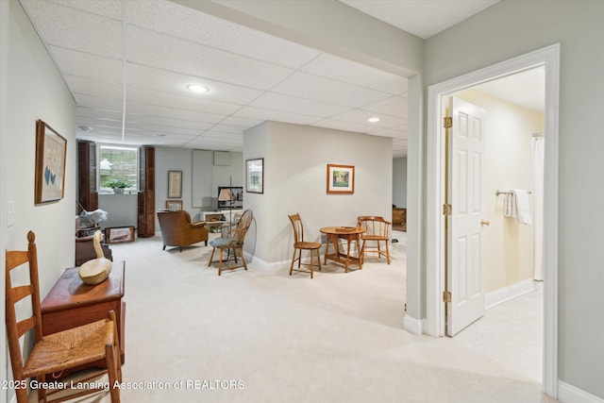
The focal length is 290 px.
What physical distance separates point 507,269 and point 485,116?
72.6 inches

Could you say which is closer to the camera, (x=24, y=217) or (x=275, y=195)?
(x=24, y=217)

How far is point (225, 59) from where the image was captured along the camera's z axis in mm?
2432

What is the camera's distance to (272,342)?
2445 millimetres

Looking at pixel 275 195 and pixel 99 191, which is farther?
pixel 99 191

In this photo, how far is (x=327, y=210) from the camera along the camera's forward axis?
5.25 metres

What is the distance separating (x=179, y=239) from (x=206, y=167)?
9.98 feet

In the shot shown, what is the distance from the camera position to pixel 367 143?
5691 millimetres

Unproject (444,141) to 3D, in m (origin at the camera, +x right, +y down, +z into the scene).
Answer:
(1.24, -0.53, 2.50)

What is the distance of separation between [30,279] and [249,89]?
244cm

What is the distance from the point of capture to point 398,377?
78.5 inches

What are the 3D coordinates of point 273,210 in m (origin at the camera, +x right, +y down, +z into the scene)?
(-0.46, 0.15, 4.64)

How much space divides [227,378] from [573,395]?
212cm

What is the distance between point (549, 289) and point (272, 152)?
369cm

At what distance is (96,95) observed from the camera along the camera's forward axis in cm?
335

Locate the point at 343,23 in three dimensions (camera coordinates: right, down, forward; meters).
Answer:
(0.29, -1.25, 2.02)

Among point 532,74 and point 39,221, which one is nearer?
point 39,221

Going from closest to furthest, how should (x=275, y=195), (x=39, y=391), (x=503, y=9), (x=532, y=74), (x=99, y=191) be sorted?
(x=39, y=391) < (x=503, y=9) < (x=532, y=74) < (x=275, y=195) < (x=99, y=191)

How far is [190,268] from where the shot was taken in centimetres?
472

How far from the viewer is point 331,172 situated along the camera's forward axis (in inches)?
205

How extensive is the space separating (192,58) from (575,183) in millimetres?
2818

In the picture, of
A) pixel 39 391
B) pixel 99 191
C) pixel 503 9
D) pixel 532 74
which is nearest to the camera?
pixel 39 391

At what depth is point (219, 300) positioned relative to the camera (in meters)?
3.38
